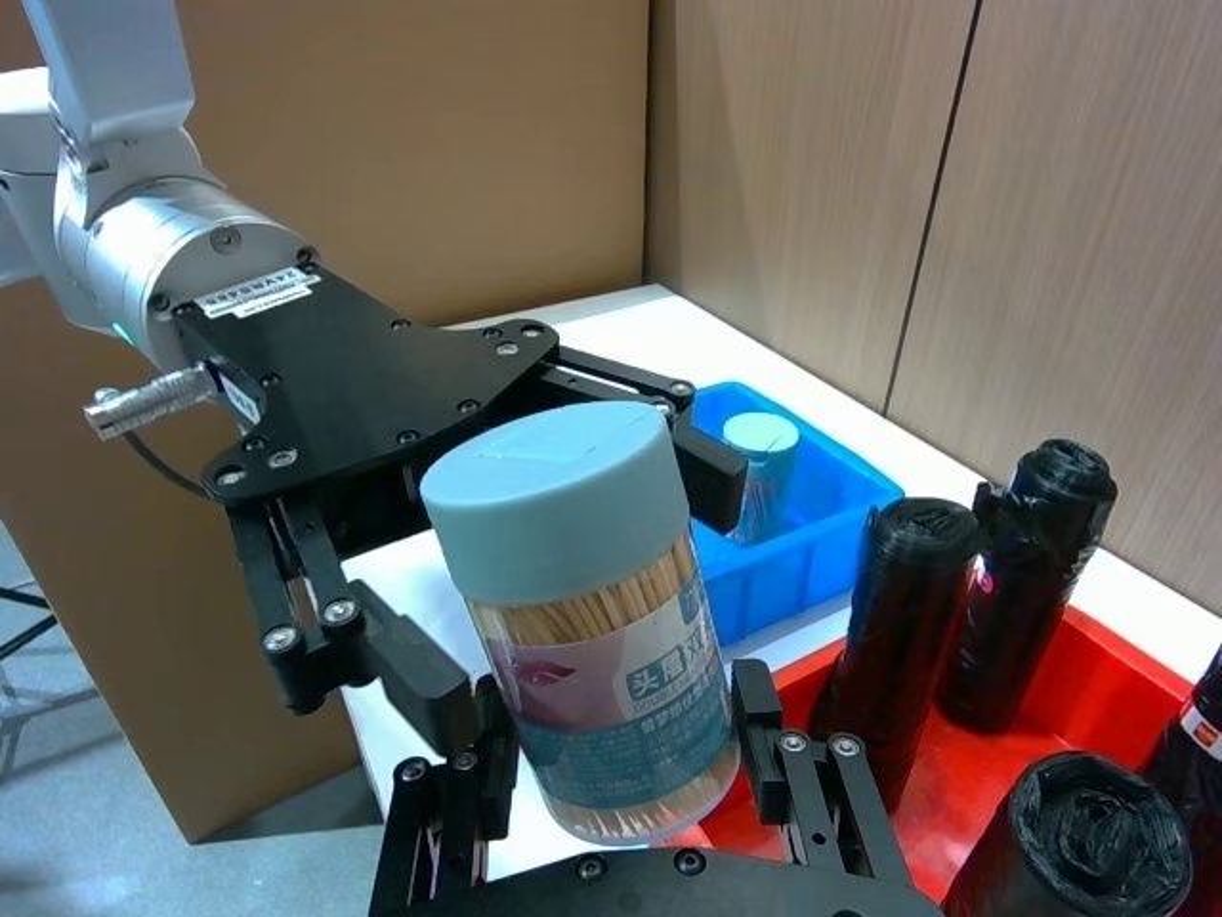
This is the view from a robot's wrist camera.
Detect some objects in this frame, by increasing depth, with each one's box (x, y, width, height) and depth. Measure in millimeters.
1. black garbage bag roll: [943, 753, 248, 164], 185 mm
2. black garbage bag roll: [810, 499, 170, 311], 281 mm
3. black garbage bag roll: [938, 439, 179, 295], 327 mm
4. red plastic bin: [680, 609, 511, 293], 368 mm
5. blue plastic bin: [693, 382, 210, 262], 498 mm

